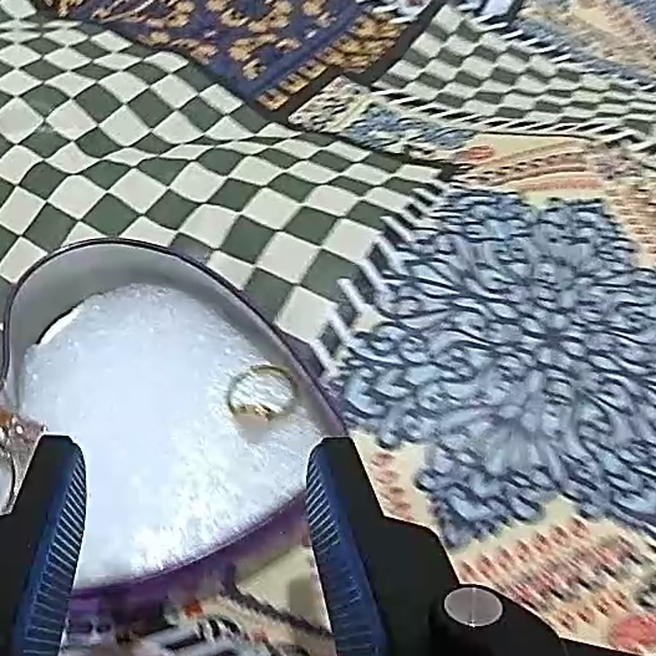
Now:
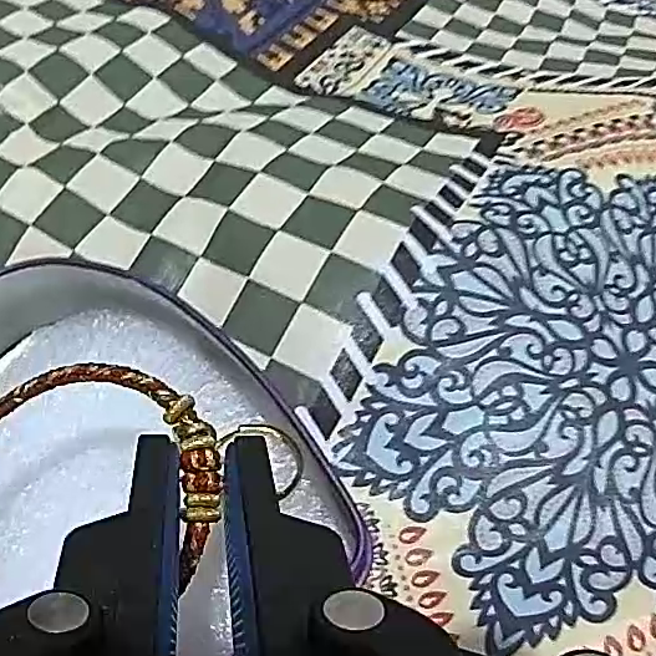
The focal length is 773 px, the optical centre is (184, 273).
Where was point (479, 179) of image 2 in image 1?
[437, 199]
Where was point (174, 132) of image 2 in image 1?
[194, 154]
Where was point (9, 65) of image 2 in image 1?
[56, 92]
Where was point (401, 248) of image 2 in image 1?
[375, 247]
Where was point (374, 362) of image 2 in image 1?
[352, 330]
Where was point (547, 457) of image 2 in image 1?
[486, 403]
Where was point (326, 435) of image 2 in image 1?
[315, 383]
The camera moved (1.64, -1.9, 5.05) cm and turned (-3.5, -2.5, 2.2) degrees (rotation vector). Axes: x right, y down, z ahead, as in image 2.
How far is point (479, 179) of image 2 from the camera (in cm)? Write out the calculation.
In image 1: (437, 199)
Lens distortion: too large to triangulate
Estimated depth: about 20.2 cm
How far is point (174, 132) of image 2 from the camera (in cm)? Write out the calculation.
In image 1: (194, 154)
Lens distortion: small
With the camera's turn undone = (194, 154) rotated by (3.5, 2.5, -2.2) degrees = (223, 104)
Disparity in x = 223 - 174 = 49 px
Pixels from centre = 223 - 184 = 39 px
Depth = (focal length * move right - pixels from centre * move ahead) / disparity = (773 * 1.64 - 39 * 5.05) / 49 = (1267.72 - 196.95) / 49 = 1070.77 / 49 = 21.9 cm
